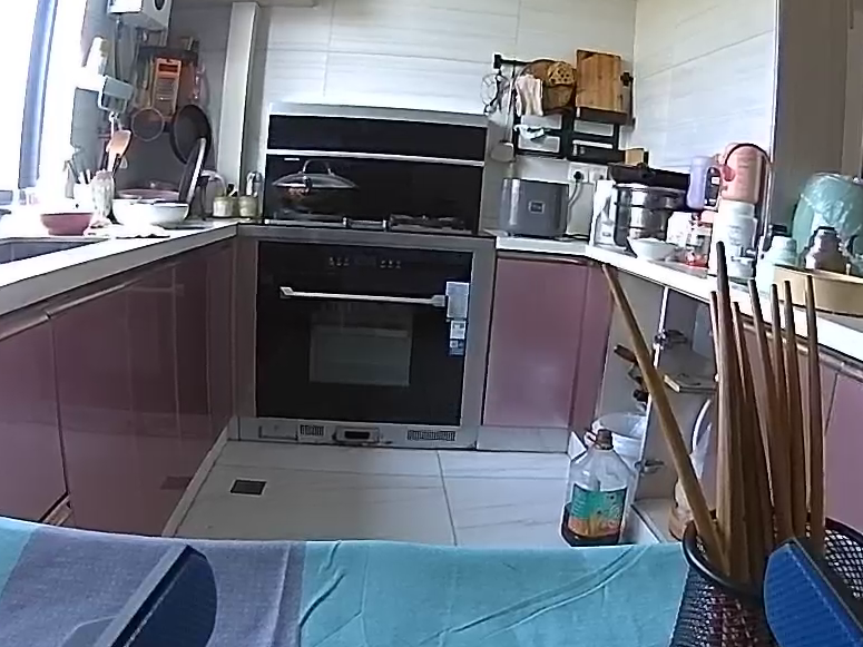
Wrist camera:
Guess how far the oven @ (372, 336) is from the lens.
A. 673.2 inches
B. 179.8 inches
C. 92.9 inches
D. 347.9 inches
C.
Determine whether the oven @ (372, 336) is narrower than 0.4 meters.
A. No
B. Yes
A.
